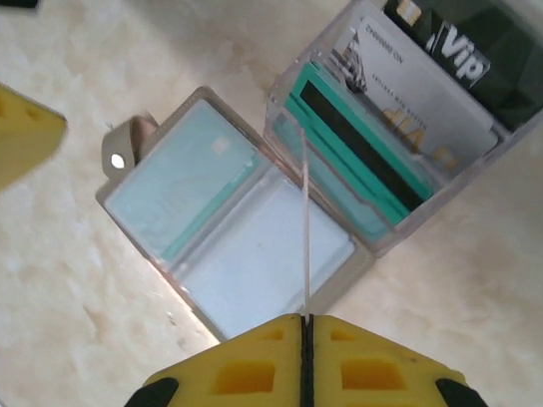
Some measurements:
### Sliding the dark green card near x=485, y=54 straight sideways in the image until it meets the striped teal card near x=361, y=159, which direction would it travel: left or right?
left

### Assuming grippers parked at each side edge of the image and the closer one picks things up, will the right gripper pick up the dark green card near x=485, y=54?
yes

### Relative to the white-grey card near x=416, y=95, is a rightward gripper move in the camera view a move away from or toward it?
toward

### Is the statement 'the white-grey card near x=416, y=95 is to the right of the gripper, as the camera sees it' false or true?
true

